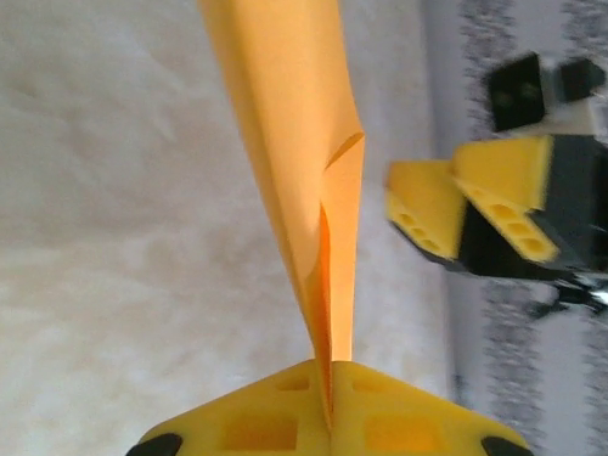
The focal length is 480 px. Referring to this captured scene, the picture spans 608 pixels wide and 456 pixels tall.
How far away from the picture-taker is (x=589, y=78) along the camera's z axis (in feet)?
0.802

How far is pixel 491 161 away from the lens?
193 millimetres

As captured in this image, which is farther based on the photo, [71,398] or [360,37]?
[360,37]

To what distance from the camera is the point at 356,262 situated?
1.408ft

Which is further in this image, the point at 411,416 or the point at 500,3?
the point at 500,3

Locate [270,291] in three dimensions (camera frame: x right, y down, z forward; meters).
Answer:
(-0.022, 0.041, 0.318)

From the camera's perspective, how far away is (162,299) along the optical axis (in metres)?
0.241

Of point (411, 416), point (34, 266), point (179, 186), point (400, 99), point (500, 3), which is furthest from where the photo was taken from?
point (500, 3)

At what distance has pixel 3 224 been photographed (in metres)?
0.179

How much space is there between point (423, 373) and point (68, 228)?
0.483 metres

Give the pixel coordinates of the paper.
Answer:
(281, 122)

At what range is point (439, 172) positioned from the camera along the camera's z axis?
0.830ft

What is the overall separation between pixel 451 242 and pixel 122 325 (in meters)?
0.169

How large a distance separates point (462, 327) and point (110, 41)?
0.647 metres

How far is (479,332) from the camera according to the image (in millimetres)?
710

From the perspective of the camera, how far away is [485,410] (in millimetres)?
724

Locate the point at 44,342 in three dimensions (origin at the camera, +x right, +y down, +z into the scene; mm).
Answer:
(-101, 44, 191)

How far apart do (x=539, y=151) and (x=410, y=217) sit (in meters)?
0.080
